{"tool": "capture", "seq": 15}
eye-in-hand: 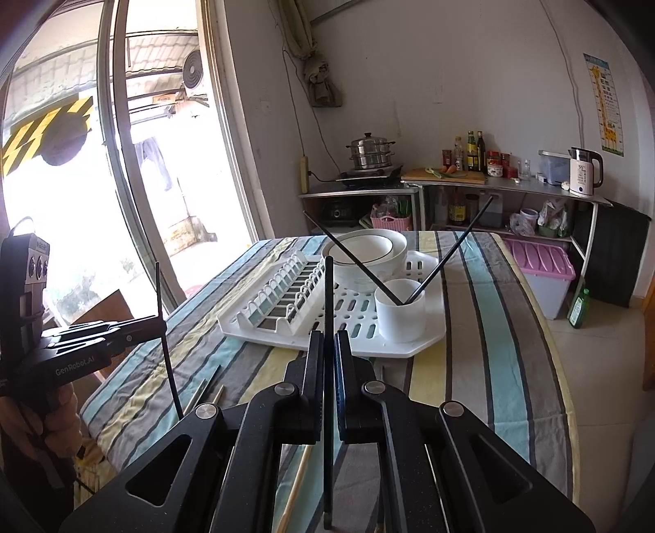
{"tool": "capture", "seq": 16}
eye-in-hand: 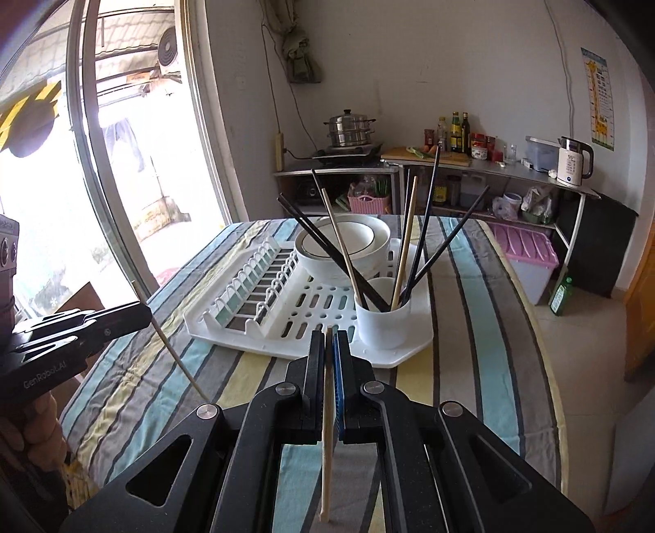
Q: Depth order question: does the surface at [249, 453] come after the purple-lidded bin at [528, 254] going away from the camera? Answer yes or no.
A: no
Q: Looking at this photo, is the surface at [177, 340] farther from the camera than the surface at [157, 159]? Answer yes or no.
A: no
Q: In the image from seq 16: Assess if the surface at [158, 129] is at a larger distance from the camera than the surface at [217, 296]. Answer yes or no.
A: yes
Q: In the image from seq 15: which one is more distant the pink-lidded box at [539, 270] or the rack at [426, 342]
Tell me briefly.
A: Probably the pink-lidded box.
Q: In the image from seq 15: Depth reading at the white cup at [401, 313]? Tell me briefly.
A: That's 29.5 cm.
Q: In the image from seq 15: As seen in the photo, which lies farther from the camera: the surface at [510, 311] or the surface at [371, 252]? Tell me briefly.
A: That would be the surface at [371, 252].
